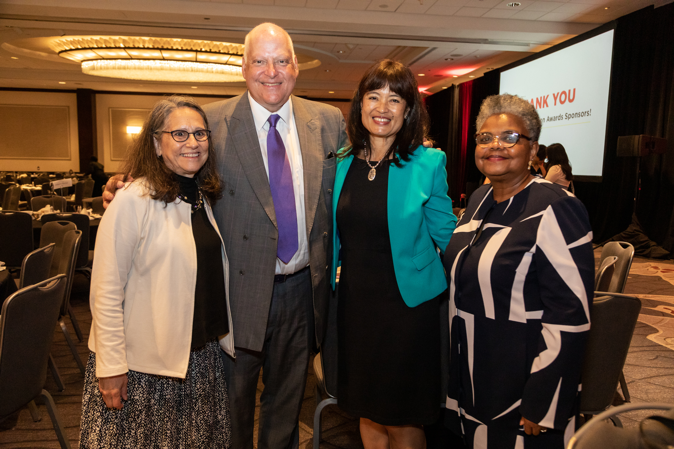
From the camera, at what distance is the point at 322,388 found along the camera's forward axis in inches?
76.8

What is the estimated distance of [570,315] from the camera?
1249 mm

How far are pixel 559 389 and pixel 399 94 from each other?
1138mm

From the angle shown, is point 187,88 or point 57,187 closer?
point 57,187

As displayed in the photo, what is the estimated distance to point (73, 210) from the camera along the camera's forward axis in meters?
7.65

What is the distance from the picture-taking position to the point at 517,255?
1334 mm

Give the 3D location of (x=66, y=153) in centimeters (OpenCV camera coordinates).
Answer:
(-978, -259, 1612)

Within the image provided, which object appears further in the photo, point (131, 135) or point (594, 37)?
point (131, 135)

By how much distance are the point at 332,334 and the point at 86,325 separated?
11.6 ft

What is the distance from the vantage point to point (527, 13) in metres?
7.96

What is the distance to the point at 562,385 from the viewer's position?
127 centimetres

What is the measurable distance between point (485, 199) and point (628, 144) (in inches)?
273

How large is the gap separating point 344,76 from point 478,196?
1317 centimetres

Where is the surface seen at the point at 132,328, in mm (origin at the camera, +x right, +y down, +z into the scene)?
(-706, 362, 1541)

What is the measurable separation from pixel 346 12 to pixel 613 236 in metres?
6.34

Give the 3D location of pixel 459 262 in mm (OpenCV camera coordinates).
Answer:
(419, 130, 1523)

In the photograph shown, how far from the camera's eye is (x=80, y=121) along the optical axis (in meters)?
15.8

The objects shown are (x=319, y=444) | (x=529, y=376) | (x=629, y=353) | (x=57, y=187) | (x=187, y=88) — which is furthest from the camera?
(x=187, y=88)

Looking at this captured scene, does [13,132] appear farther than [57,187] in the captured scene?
Yes

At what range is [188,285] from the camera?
1.57m

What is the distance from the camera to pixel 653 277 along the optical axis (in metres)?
6.15

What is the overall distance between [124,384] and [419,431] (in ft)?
3.73

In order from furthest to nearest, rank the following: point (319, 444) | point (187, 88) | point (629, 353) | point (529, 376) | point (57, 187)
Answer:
point (187, 88) > point (57, 187) > point (629, 353) > point (319, 444) > point (529, 376)
